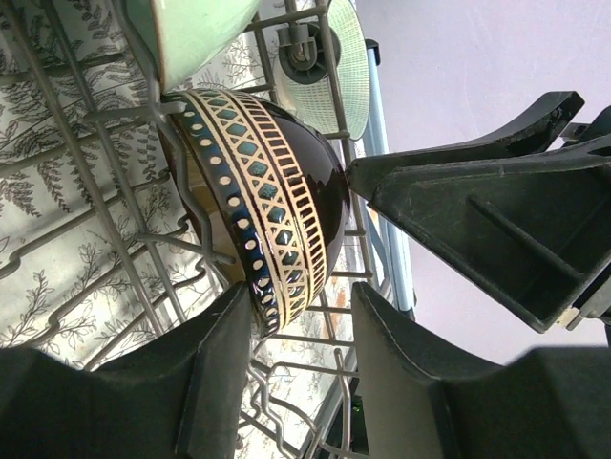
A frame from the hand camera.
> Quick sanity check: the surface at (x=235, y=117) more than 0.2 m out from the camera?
No.
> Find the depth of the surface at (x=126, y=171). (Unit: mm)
201 mm.
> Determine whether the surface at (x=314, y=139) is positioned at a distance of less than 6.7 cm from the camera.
No.
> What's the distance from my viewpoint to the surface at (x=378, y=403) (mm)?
87 mm.
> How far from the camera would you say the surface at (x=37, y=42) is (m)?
0.162 m.
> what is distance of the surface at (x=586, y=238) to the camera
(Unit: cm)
14.9 cm.
